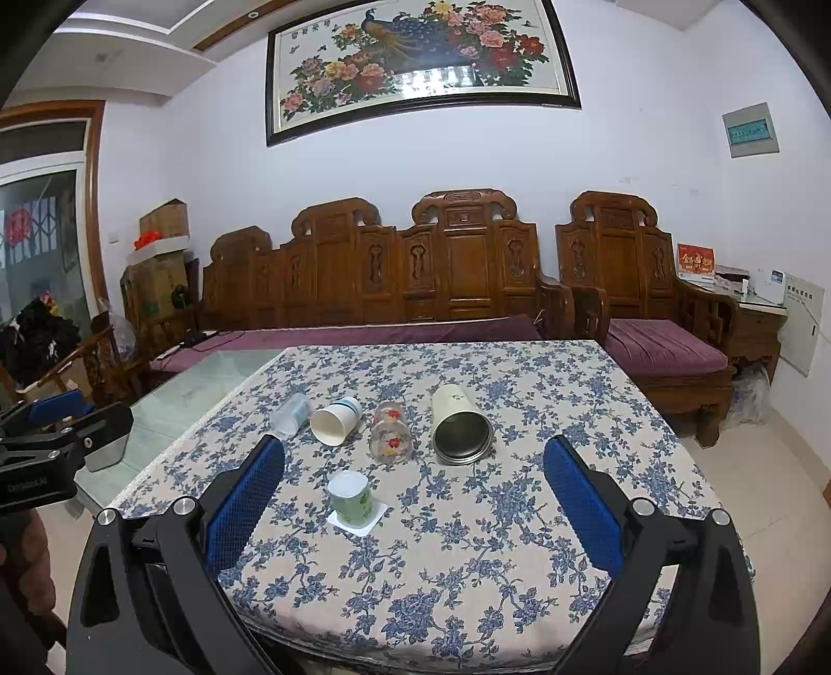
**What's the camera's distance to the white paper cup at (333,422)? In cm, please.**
51.6 cm

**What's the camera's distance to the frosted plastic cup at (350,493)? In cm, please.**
34.1 cm

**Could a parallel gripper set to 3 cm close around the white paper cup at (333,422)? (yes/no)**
no

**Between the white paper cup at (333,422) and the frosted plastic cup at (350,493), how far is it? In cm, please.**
19.2 cm

